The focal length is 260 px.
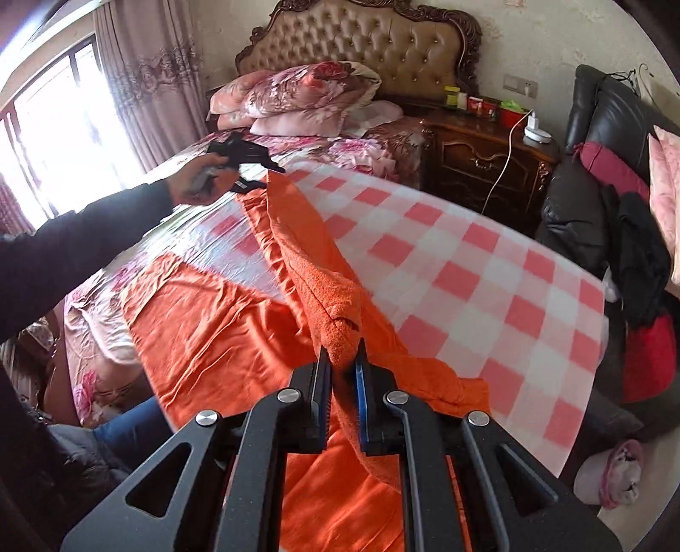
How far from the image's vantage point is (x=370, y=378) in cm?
9.2

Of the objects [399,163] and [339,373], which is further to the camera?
[399,163]

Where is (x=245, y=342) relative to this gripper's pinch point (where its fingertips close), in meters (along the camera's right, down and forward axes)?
(-0.132, 0.046, 0.202)

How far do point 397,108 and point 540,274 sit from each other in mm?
1285

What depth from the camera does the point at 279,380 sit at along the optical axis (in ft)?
0.946

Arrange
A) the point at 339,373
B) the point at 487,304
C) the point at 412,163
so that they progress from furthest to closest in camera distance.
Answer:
the point at 412,163
the point at 487,304
the point at 339,373

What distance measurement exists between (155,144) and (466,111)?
2.604 m

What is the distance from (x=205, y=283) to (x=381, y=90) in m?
1.460

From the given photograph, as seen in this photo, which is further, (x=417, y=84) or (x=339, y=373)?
(x=417, y=84)

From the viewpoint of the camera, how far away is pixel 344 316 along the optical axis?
121 mm

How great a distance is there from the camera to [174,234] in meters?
0.803

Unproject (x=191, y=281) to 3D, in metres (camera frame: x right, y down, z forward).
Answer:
(-0.285, -0.001, 0.439)

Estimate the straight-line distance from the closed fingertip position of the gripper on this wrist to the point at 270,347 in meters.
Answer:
0.212

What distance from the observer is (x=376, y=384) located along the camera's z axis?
0.091 meters

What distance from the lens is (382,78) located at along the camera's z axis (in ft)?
3.824

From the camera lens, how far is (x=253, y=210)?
1.798 ft

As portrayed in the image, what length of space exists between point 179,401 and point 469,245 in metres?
0.505

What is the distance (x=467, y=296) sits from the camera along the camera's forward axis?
1.099ft

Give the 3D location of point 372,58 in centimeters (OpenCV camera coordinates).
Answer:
(17.9, -128.8, 109.4)

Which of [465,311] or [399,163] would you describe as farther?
[399,163]

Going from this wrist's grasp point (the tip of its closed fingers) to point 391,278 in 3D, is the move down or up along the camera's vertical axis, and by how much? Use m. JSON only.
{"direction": "up", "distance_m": 0.041}

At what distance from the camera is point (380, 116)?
1.165 m

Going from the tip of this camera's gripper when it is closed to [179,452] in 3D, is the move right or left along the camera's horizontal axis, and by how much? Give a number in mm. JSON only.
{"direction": "left", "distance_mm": 47}

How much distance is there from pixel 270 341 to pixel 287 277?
4.73 inches

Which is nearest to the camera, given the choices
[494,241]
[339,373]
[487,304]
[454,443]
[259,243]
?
[454,443]

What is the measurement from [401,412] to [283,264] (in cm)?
37.9

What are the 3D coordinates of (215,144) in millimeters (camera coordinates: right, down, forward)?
(-243, -265, 410)
